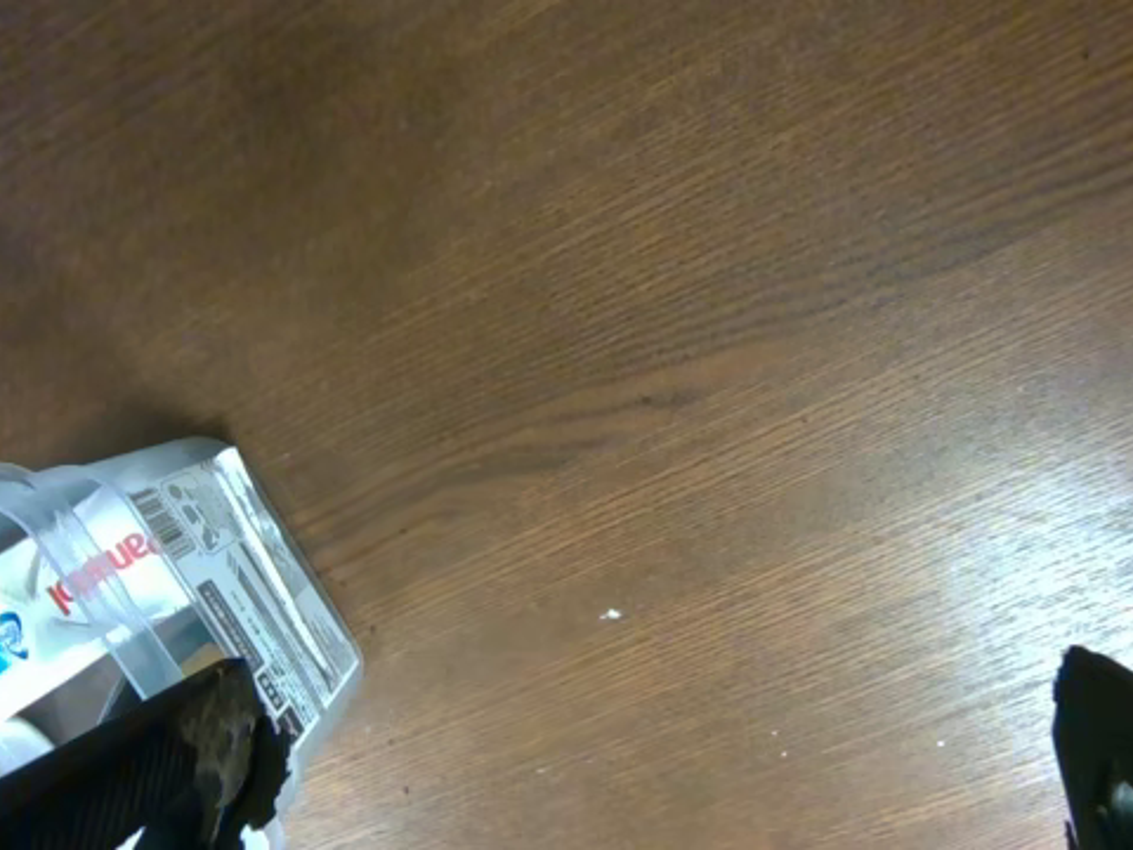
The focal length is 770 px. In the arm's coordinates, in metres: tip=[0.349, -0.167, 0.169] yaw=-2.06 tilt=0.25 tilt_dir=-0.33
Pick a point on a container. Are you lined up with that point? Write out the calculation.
Container: pixel (102, 574)
Spot straight below the gripper: (651, 432)
Gap right in the picture ≈ -0.136 m
Gap up in the picture ≈ -0.021 m
Picture right, in the arm's axes = (cos(yaw), sin(yaw)) = (cos(-2.06), sin(-2.06)) = (-0.470, -0.883)
Picture up, in the arm's axes = (-sin(yaw), cos(yaw)) = (0.883, -0.470)
Move = gap right × picture right + gap up × picture up = -0.136 × (-0.470, -0.883) + (-0.021) × (0.883, -0.470) = (0.045, 0.130) m
New position = tip + move = (0.349, -0.167) + (0.045, 0.130) = (0.394, -0.037) m
Length of the move = √(0.045² + 0.130²) = 0.138 m
Lined up (within 0.02 m)? 0.138 ≥ 0.02, so no
